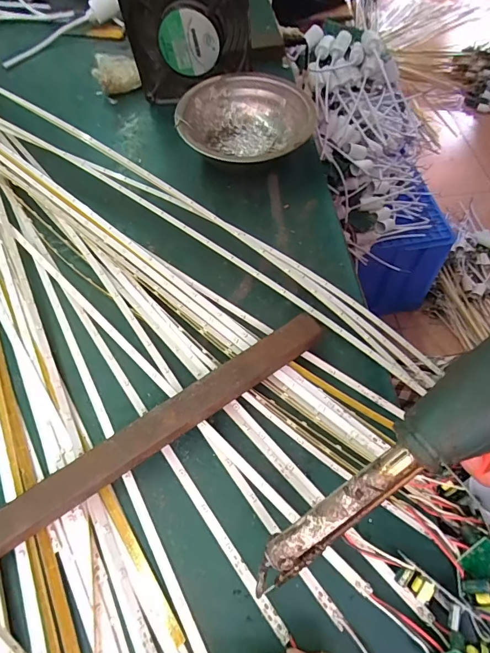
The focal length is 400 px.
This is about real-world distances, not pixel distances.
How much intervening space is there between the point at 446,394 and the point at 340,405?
0.296ft

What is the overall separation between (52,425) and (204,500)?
0.371ft

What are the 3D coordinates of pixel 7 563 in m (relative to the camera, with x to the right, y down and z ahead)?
(-0.135, 0.135, 0.226)

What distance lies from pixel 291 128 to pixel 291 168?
58 millimetres

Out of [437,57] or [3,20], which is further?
[437,57]

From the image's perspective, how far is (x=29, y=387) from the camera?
0.925 ft

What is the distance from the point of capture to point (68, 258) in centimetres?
34.4

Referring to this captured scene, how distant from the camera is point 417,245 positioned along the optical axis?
938mm

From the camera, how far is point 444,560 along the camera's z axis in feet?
0.716

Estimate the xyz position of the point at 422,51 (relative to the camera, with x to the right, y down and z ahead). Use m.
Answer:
(0.808, -1.254, 1.821)

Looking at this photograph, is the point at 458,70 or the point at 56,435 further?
the point at 458,70

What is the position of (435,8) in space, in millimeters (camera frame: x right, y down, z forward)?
(927, -1546, 1942)

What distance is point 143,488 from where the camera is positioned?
0.812 feet

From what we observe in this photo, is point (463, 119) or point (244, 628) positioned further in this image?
point (463, 119)

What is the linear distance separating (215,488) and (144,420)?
0.197ft

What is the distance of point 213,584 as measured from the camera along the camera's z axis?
22.0 cm

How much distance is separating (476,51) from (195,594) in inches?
87.45

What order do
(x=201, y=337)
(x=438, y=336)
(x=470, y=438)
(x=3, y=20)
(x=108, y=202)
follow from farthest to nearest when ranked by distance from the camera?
1. (x=438, y=336)
2. (x=3, y=20)
3. (x=108, y=202)
4. (x=201, y=337)
5. (x=470, y=438)

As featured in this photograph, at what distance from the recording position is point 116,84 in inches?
17.79

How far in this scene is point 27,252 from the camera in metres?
0.341

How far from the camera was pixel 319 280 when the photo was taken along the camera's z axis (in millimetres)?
306

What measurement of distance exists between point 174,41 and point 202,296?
281 mm

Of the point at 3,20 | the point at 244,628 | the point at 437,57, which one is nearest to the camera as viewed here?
the point at 244,628
